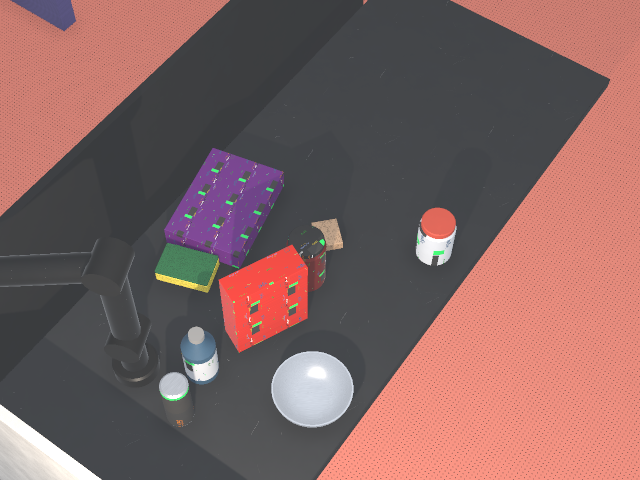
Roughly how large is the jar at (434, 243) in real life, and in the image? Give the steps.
Actual span ~ 12.2 cm
Edges: (431, 264), (440, 208)
Span in pixels = sqrt((440 - 431)**2 + (264 - 208)**2) = 57 px
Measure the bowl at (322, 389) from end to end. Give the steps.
Actual span ~ 15.4 cm
Edges: (271, 389), (352, 389)
Span in pixels = 352 - 271 = 81 px
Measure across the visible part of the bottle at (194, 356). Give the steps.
Actual span ~ 6.1 cm
Edges: (183, 358), (216, 353)
Span in pixels = sqrt((216 - 183)**2 + (358 - 353)**2) = 33 px
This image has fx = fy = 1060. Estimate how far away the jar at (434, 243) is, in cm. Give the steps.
Depth = focal length * actual span / span in pixels = 1060 * 12.2 / 57 = 226.9 cm
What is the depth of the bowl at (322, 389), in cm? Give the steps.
Depth = focal length * actual span / span in pixels = 1060 * 15.4 / 81 = 201.5 cm
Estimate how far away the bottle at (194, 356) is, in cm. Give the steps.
Depth = focal length * actual span / span in pixels = 1060 * 6.1 / 33 = 195.9 cm
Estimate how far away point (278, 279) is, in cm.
197.3
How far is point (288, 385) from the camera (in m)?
2.058
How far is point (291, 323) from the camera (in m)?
2.133
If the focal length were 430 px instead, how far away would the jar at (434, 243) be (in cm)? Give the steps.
Depth = focal length * actual span / span in pixels = 430 * 12.2 / 57 = 92.0 cm
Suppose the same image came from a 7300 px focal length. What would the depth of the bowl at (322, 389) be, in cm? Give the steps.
Depth = focal length * actual span / span in pixels = 7300 * 15.4 / 81 = 1387.9 cm
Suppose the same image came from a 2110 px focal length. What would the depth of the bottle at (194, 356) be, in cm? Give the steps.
Depth = focal length * actual span / span in pixels = 2110 * 6.1 / 33 = 390.0 cm
